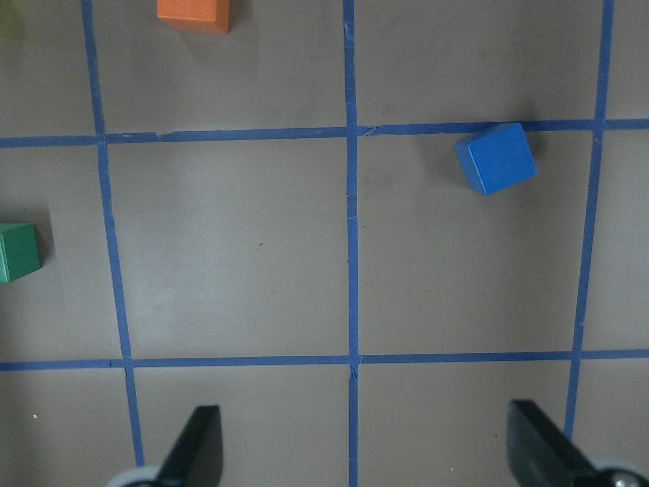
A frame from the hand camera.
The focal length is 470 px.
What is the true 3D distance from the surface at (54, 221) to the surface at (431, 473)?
49.1 cm.
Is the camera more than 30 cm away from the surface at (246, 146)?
Yep.
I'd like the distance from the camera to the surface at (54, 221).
48.0 cm.
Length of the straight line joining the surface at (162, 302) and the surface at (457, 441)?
35.8 cm.
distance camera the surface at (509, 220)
47.2 cm.
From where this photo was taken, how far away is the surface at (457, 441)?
52.7 cm.
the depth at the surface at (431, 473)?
53.6 cm.
